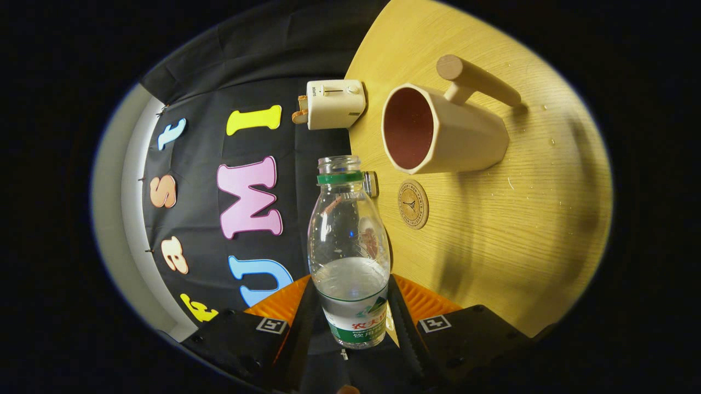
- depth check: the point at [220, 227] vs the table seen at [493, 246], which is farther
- The point at [220, 227].
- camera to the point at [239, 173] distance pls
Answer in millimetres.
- About 630 mm.
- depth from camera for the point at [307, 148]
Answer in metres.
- About 0.687 m.
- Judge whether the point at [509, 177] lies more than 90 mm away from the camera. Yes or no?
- Yes.
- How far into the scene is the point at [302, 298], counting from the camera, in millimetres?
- About 103 mm.
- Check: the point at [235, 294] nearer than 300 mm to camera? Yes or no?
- No.
